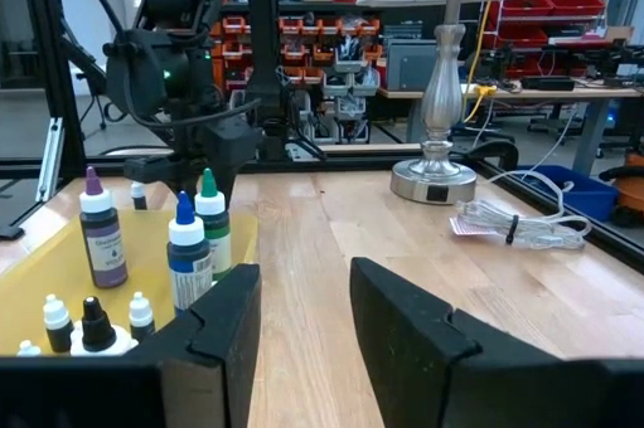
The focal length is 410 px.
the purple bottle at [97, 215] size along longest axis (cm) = 11.7
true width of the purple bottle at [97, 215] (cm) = 3.2
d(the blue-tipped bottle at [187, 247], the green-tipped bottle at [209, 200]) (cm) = 6.0
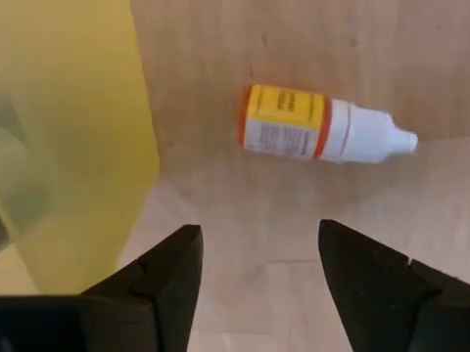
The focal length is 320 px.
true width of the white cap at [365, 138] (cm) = 1.5
